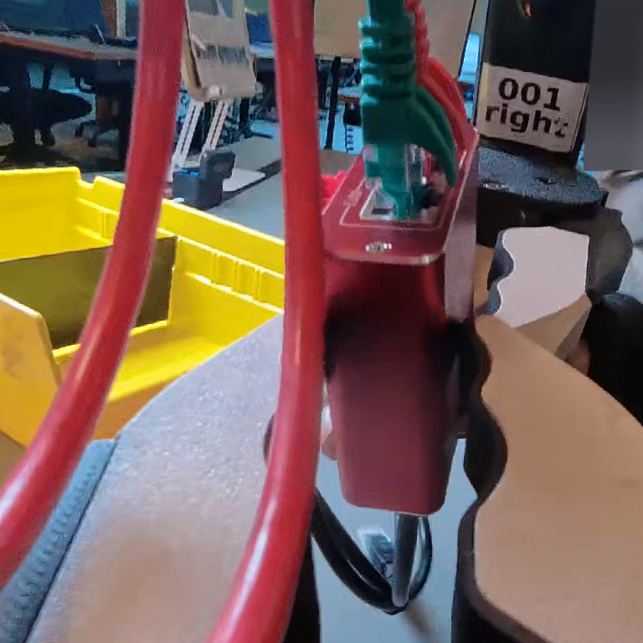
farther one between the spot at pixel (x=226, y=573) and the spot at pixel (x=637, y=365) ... The spot at pixel (x=637, y=365).
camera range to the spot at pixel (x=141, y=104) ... 94 mm.
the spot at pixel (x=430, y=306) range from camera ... 110 mm.
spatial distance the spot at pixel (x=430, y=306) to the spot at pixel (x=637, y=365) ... 275 mm.
